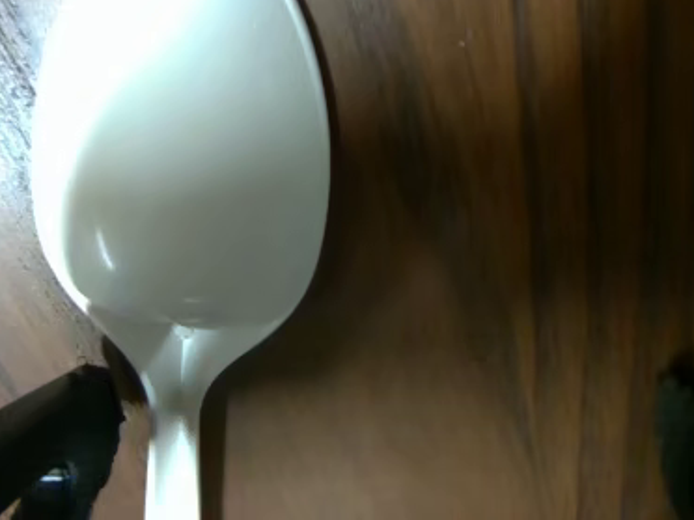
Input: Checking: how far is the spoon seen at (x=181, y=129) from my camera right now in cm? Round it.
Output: 7
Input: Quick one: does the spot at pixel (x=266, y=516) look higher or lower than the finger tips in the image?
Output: lower
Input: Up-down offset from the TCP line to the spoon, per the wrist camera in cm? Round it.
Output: 5 up
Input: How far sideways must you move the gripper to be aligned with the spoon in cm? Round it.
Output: 2 to the left
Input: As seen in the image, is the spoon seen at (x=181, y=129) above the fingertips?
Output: yes
